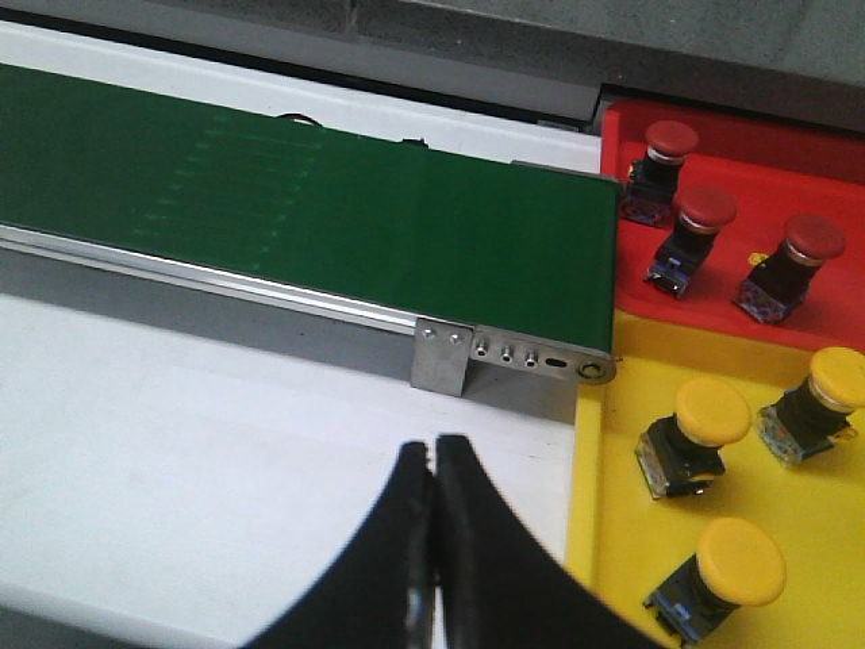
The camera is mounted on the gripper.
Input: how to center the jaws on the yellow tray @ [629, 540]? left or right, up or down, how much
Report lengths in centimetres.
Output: 10.6 right and 17.7 down
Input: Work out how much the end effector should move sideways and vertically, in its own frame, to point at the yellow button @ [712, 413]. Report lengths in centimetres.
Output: 13.7 right and 9.5 down
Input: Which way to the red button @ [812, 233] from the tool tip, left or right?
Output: right
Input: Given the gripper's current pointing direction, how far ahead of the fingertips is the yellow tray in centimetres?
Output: 20.3
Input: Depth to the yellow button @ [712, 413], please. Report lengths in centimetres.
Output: 33.4
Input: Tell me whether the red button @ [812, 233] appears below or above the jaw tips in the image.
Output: above
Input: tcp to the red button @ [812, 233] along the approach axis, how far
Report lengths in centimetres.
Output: 31.6
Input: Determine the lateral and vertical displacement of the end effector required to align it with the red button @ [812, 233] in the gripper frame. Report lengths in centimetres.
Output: 23.7 right and 3.3 down
